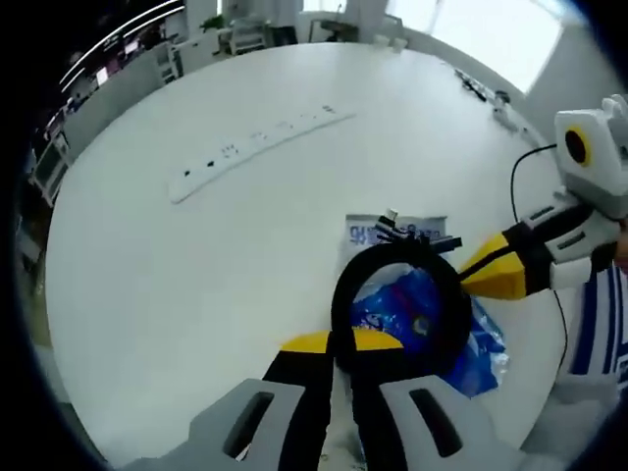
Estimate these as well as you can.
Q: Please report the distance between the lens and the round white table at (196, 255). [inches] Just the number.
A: 7
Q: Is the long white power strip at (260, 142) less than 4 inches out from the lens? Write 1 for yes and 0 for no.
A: 0
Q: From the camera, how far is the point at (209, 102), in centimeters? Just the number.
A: 28
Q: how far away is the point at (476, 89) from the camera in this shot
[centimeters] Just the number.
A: 61
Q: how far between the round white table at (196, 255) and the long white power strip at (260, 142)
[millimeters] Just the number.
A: 163
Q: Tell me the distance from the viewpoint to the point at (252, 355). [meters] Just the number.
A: 0.14
